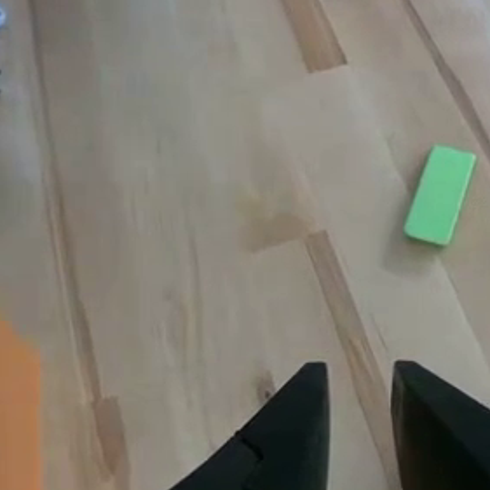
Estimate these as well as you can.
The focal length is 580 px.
[request] For this image, determine the depth of the green block @ (449, 170).
[reply] About 0.270 meters from the camera.
[request] Hey, how wide's the green block @ (449, 170)?
[reply] I'd put it at 0.021 meters.
